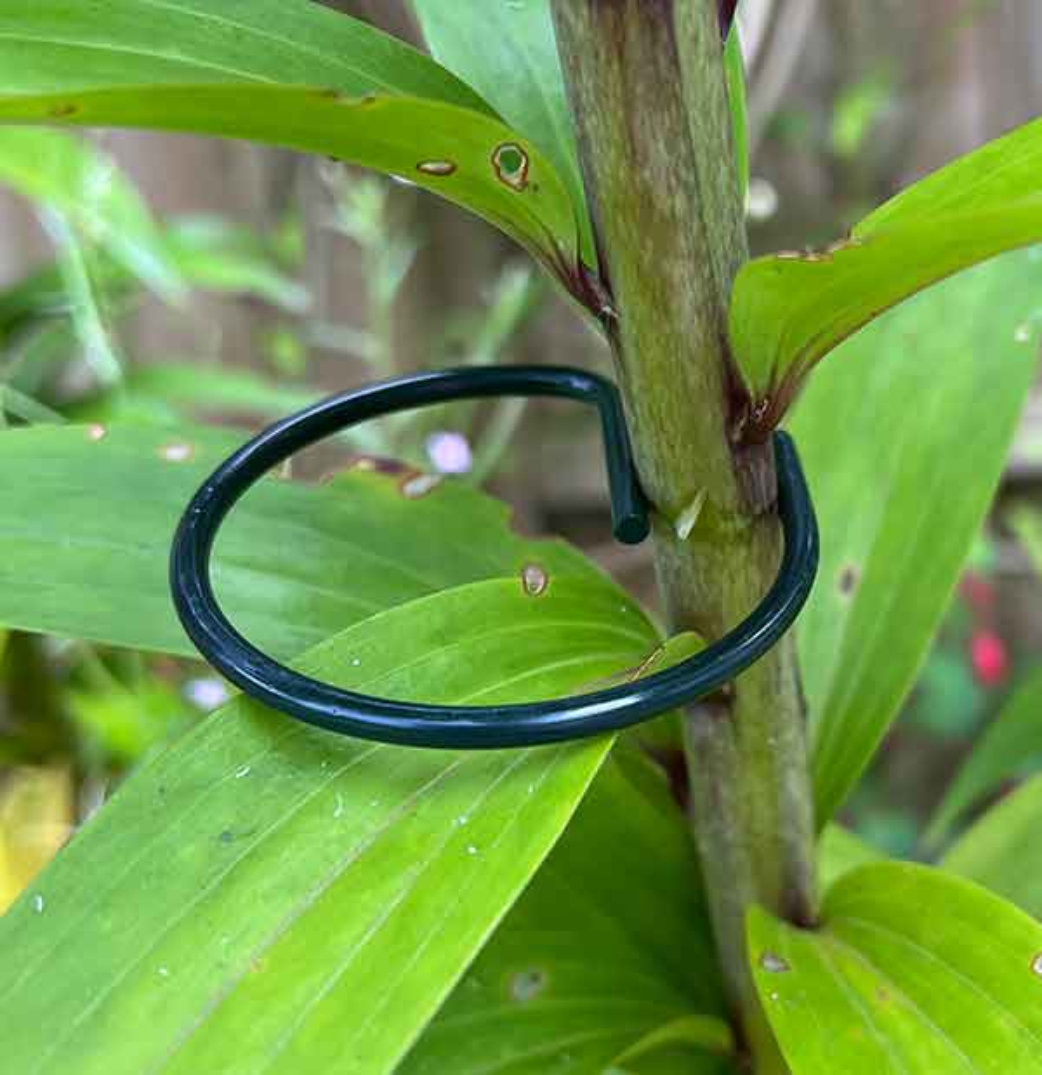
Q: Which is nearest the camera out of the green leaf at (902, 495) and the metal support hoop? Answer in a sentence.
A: Of the green leaf at (902, 495) and the metal support hoop, the lower depth value goes to the metal support hoop.
